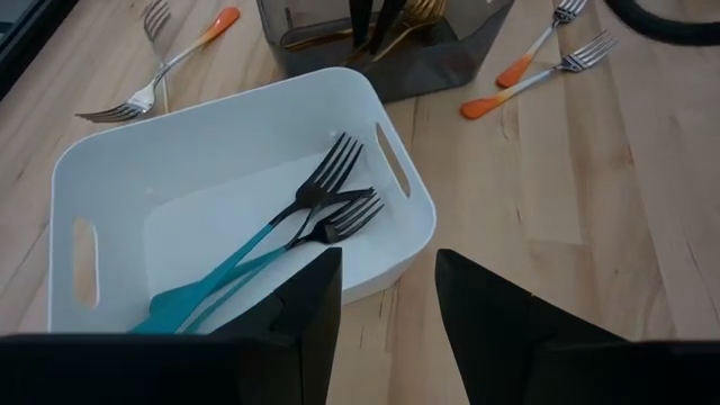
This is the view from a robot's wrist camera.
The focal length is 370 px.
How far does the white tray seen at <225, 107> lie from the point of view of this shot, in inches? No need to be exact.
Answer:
Approx. 9 in
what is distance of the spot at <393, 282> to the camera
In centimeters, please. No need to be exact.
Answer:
Approx. 25 cm
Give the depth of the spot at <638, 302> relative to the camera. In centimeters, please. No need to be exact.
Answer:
Approx. 25 cm
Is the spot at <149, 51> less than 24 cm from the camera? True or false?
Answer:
False
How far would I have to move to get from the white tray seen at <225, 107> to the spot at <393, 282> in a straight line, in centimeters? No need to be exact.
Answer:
Approx. 16 cm
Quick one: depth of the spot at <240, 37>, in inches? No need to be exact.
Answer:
Approx. 15 in
